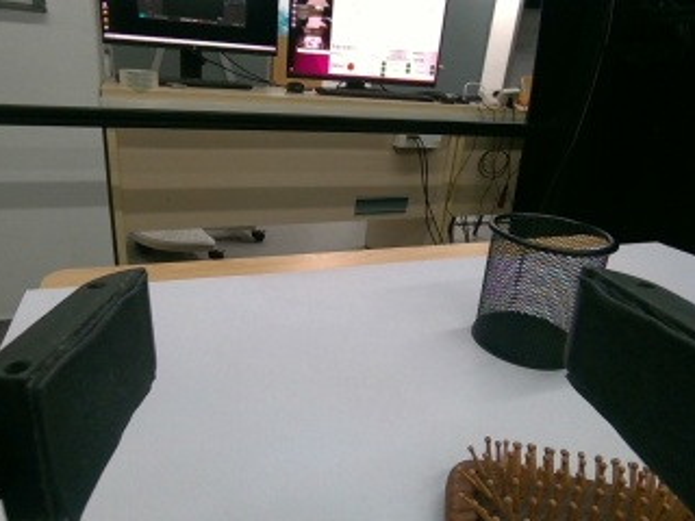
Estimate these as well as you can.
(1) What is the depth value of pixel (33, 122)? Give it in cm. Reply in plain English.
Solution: Estimated at 94.2 centimeters.
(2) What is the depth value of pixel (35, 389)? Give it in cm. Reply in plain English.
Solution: Estimated at 5.5 centimeters.
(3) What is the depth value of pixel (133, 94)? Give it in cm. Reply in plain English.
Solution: Estimated at 124.4 centimeters.
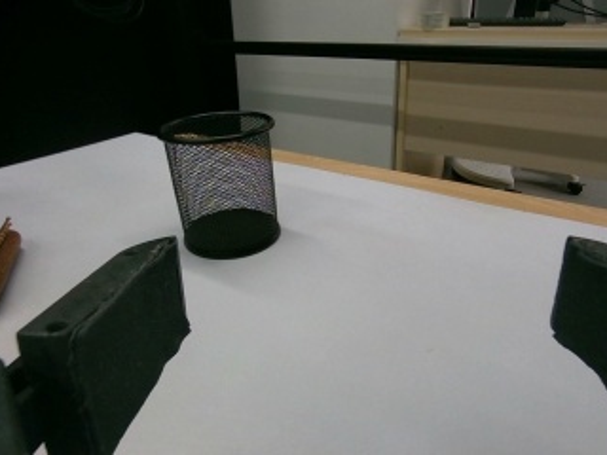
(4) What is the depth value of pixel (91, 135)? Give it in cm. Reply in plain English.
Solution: Estimated at 117.7 centimeters.
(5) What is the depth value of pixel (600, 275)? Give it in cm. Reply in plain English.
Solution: Estimated at 7.7 centimeters.
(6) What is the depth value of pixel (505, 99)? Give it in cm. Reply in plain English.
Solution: Estimated at 128.1 centimeters.
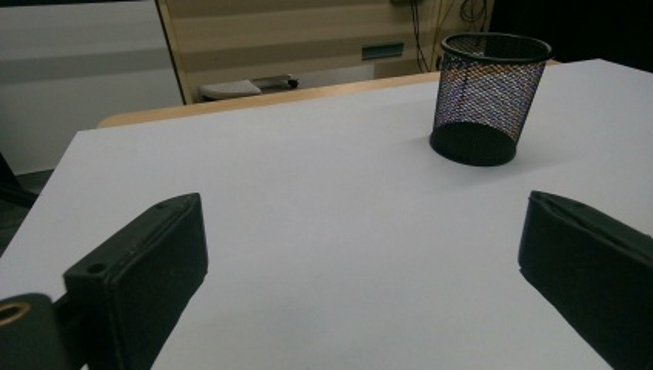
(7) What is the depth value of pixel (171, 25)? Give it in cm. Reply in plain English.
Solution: Estimated at 123.5 centimeters.
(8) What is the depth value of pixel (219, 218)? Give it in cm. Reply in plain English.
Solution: Estimated at 25.7 centimeters.
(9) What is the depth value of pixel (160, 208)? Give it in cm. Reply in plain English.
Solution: Estimated at 8.2 centimeters.
